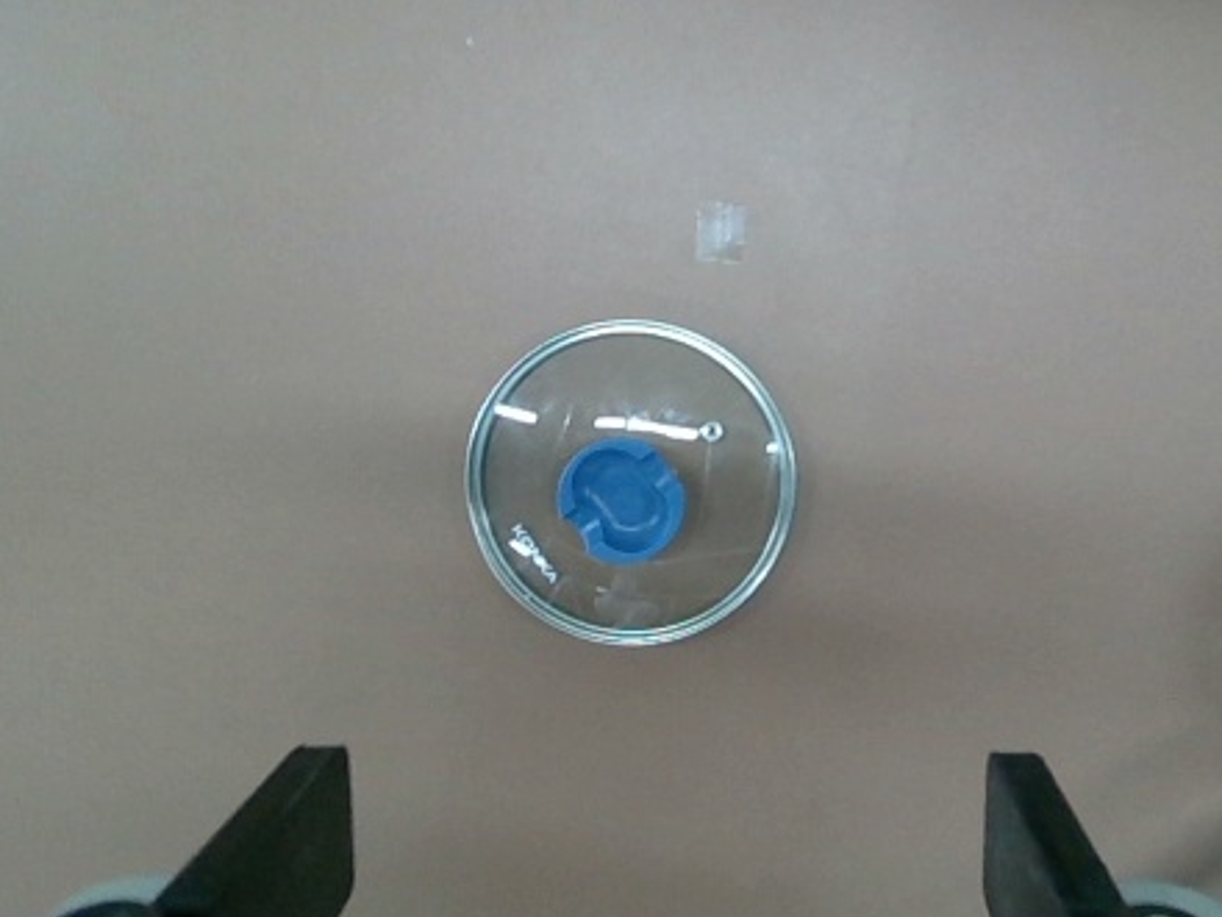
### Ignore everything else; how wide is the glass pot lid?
about 172 millimetres

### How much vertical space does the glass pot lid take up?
about 50 millimetres

